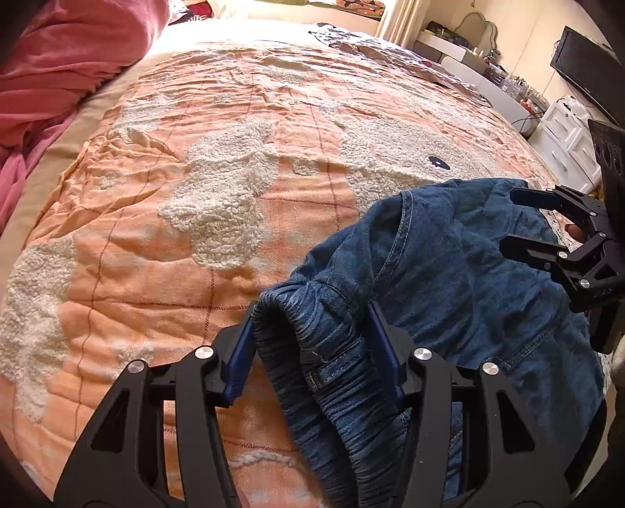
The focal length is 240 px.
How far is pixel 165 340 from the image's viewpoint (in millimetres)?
101

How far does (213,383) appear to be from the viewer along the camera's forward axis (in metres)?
0.064

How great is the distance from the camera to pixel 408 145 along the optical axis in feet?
0.842

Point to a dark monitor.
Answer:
[586,66]

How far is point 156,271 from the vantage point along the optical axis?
11.8 centimetres

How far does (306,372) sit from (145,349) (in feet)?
0.274

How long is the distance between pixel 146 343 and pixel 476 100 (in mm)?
1053

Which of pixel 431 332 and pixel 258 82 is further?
pixel 258 82

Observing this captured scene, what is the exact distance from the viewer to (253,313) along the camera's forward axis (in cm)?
10.1

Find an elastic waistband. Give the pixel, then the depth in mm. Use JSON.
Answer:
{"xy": [312, 351], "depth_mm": 94}

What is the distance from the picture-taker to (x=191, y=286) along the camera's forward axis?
11.9 cm

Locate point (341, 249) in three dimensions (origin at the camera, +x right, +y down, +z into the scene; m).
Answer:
(0.015, 0.000, 0.124)

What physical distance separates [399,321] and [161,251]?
0.141 meters

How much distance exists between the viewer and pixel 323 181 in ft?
0.602

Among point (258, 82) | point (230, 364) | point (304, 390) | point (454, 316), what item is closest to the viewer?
point (230, 364)

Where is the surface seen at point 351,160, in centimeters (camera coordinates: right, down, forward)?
(3.6, -8.2, 20.8)

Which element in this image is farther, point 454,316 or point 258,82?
point 258,82

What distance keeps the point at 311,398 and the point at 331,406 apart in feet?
0.034

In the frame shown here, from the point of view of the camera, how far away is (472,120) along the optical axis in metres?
0.425

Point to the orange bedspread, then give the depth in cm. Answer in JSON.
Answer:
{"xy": [195, 156], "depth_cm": 17.9}
